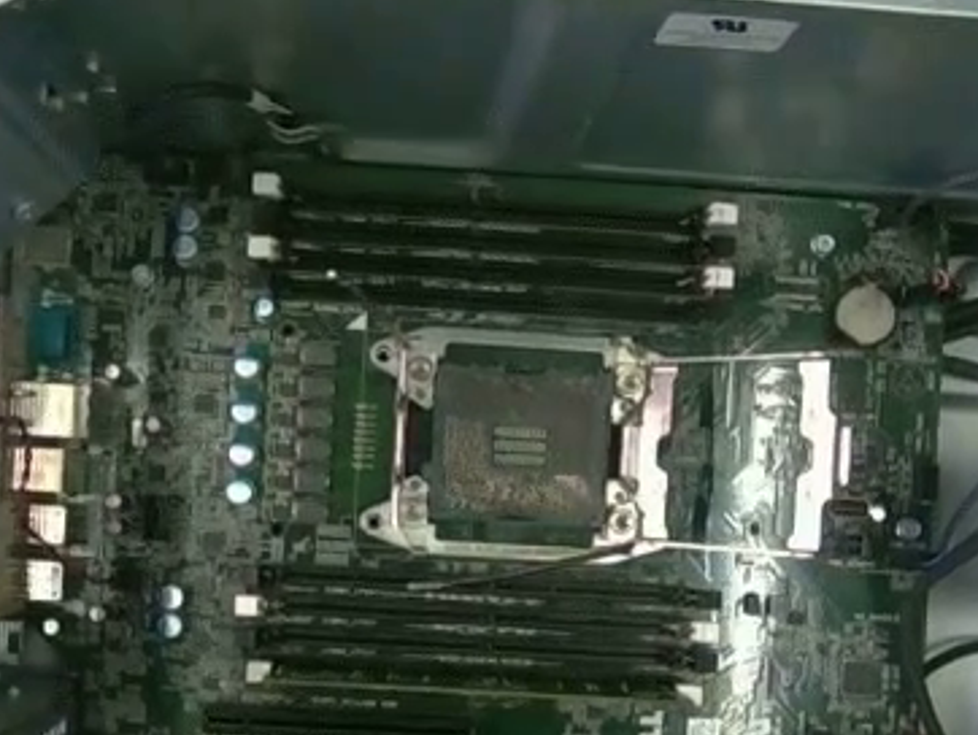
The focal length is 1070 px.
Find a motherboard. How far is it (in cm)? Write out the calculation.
Position in the image: (412, 471)
Endpoints: (16, 574), (902, 601)
Span in pixels = sqrt((902 - 16)^2 + (601 - 574)^2) = 886 px
Physical span: about 29.7 cm
Depth = focal length * physical span / span in pixels = 1070 * 29.7 / 886 = 35.9 cm
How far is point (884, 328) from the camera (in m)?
0.36
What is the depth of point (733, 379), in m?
0.36
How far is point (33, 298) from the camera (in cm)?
34.7
